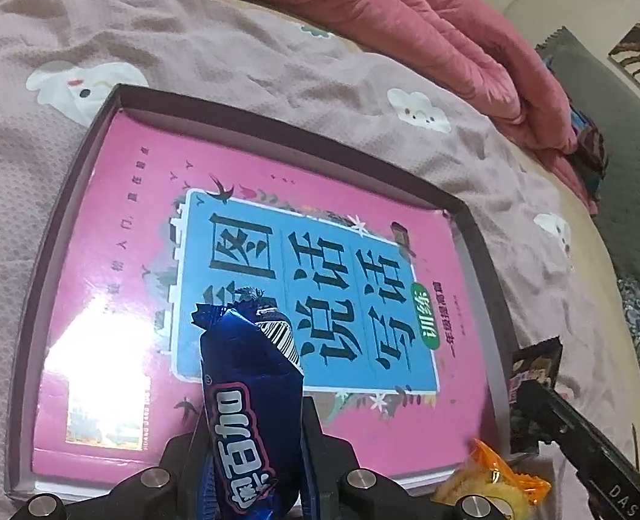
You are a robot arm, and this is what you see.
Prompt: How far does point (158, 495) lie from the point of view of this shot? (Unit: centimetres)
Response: 6.1

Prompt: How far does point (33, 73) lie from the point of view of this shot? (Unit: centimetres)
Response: 18.9

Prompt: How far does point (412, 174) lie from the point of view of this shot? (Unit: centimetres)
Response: 30.1

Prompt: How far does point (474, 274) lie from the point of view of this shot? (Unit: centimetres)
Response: 30.7

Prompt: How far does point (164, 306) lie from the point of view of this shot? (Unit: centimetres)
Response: 16.4

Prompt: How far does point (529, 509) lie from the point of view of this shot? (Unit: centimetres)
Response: 12.7

